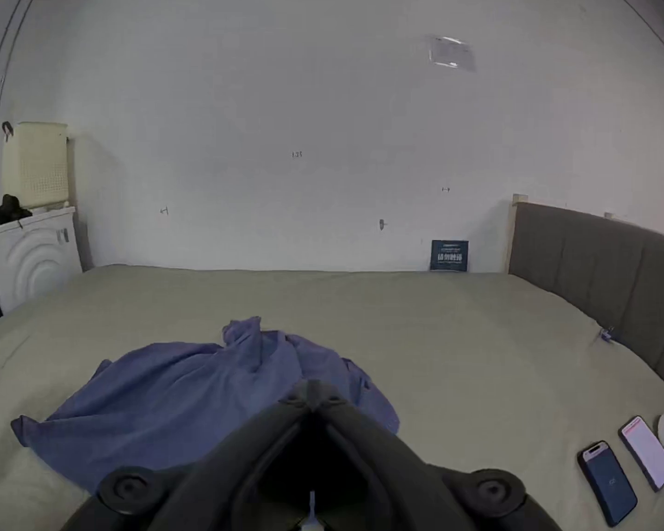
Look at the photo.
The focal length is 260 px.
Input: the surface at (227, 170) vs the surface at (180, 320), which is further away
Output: The surface at (227, 170).
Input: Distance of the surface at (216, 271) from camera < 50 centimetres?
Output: No.
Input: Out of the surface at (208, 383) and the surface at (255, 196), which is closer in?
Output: The surface at (208, 383).
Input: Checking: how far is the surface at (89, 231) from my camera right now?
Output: About 106.9 centimetres.
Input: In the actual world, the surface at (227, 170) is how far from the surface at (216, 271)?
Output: About 43.0 centimetres.
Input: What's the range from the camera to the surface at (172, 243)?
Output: About 108.4 centimetres.
